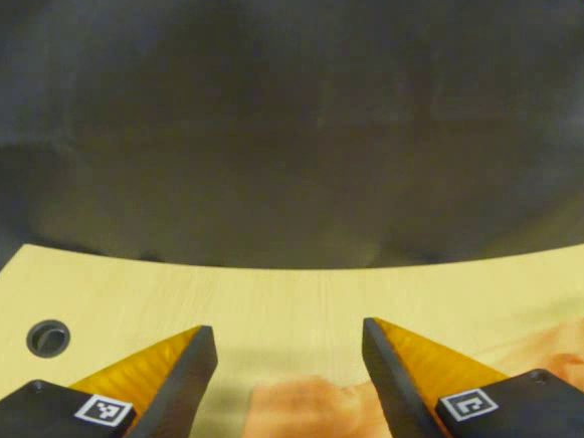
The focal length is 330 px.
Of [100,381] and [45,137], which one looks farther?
[45,137]

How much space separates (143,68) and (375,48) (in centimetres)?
19.3

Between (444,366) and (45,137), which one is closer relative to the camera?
(444,366)

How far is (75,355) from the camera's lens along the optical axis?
24.9 cm

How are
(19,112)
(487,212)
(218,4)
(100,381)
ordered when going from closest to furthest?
(100,381), (218,4), (19,112), (487,212)

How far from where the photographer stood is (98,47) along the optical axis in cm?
20.2

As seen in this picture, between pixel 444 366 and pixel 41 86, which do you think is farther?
pixel 41 86

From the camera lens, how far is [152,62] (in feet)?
0.711

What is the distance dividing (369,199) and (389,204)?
0.92 inches

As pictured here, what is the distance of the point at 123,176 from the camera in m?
0.286

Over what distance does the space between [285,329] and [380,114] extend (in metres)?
0.246

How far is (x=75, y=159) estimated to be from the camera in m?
0.271

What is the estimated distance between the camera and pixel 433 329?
0.297m

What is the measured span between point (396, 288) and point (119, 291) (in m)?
0.318

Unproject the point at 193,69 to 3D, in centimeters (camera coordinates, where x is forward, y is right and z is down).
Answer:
(22.3, -8.0, -13.4)

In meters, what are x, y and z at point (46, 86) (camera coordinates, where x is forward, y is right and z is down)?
(0.218, -0.239, -0.137)

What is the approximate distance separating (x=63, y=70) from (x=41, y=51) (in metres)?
0.039

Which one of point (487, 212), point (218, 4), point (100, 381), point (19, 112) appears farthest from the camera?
point (487, 212)

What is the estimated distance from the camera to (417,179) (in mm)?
293

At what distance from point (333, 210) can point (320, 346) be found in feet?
0.500

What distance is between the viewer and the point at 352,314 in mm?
320

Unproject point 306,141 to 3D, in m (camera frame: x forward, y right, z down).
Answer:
(0.267, 0.012, -0.075)

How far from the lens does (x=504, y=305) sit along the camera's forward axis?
30.7 centimetres
